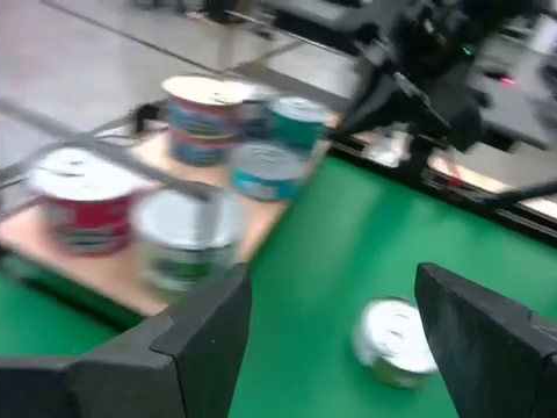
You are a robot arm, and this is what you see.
depth difference (the surface at (60, 315) farther than the surface at (431, 304)): 24 centimeters
closer to viewer the surface at (185, 113) vs the surface at (88, 52): the surface at (185, 113)
the surface at (526, 69) minus the surface at (224, 304) depth: 380 centimeters
